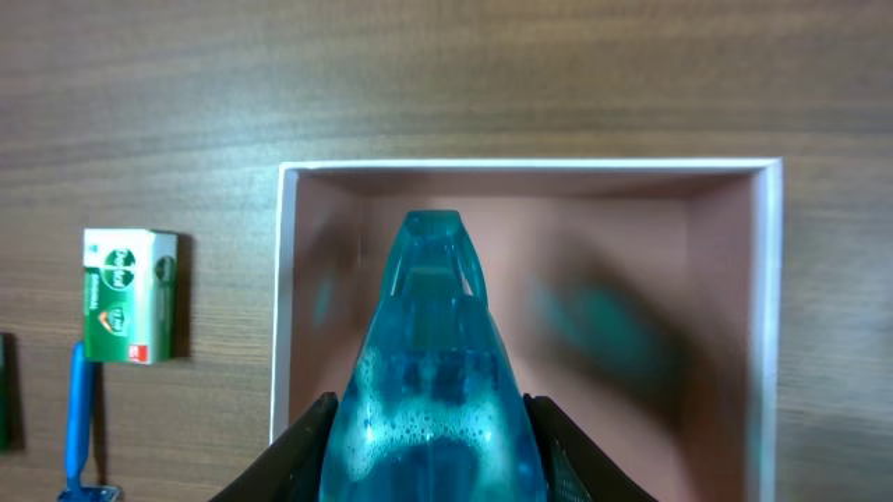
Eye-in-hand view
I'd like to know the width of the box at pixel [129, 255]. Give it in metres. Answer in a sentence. Side to side, the width of the box at pixel [129, 255] is about 0.055 meters.
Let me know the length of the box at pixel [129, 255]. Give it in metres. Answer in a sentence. The actual length of the box at pixel [129, 255] is close to 0.085 meters.
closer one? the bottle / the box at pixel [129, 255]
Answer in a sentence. Between the bottle and the box at pixel [129, 255], the lens is nearest to the bottle.
